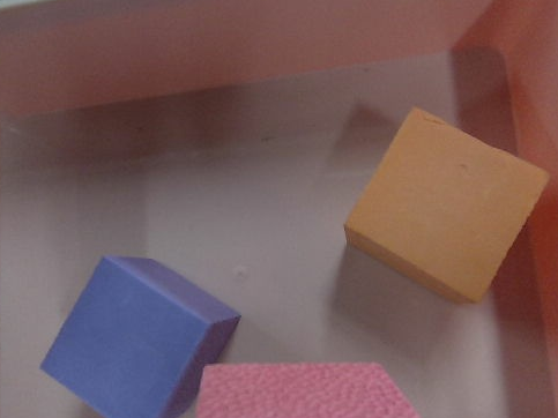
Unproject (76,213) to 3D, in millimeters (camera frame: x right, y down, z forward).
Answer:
(-120, 2, 315)

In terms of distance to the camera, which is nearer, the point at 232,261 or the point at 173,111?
the point at 232,261

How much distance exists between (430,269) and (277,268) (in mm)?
95

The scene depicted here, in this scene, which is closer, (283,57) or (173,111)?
(283,57)

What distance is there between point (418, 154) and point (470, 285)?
0.189 feet

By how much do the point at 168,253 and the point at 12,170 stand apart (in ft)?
0.38

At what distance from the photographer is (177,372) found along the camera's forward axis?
230mm

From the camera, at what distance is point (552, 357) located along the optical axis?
256mm

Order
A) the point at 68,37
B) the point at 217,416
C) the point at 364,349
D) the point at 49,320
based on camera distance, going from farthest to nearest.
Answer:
the point at 49,320, the point at 364,349, the point at 68,37, the point at 217,416

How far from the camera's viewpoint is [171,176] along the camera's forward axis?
308mm

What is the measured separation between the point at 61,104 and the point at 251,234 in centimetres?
14.2

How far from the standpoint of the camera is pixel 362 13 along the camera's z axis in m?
0.25

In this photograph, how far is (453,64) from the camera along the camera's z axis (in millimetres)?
291

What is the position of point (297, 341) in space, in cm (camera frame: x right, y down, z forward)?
(1.0, 7.0, 28.2)

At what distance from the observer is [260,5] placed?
240 millimetres

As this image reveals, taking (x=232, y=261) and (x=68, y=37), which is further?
(x=232, y=261)

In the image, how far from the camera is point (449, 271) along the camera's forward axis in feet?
0.71

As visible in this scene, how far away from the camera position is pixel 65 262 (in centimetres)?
31.1

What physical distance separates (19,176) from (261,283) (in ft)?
0.55

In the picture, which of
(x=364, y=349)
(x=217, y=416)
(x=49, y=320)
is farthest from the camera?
(x=49, y=320)

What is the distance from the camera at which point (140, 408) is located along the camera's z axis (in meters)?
0.23

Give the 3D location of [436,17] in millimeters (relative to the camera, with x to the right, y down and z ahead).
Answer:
(75, -91, 260)

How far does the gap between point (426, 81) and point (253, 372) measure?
221 mm
